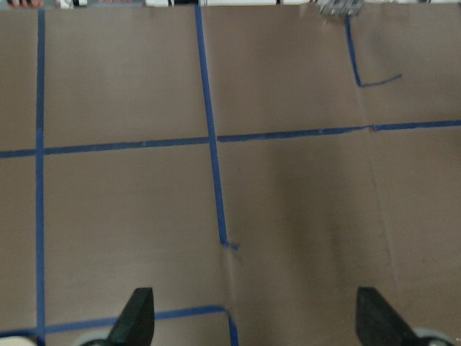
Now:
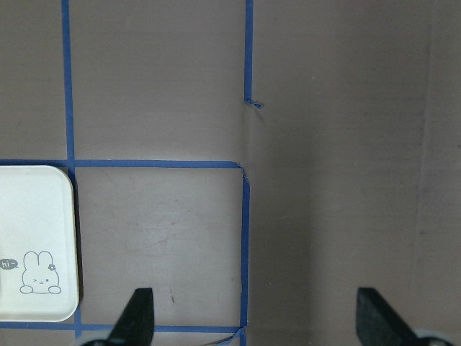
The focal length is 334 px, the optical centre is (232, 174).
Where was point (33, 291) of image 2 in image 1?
out of view
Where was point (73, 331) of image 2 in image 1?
out of view
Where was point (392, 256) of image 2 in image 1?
hidden
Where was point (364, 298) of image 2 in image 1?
on the gripper
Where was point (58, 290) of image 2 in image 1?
out of view
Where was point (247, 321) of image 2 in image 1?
out of view
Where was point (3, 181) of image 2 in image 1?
out of view
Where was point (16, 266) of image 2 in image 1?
out of view
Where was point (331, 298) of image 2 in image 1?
out of view
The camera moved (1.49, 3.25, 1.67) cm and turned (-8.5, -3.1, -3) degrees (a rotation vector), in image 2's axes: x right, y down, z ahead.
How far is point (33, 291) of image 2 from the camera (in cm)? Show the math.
Same point in image 1: out of view, so can't triangulate
Depth by eye ~ 48.1 cm
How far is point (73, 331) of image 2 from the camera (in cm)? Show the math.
Same point in image 1: out of view, so can't triangulate
Depth by eye ~ 48.8 cm
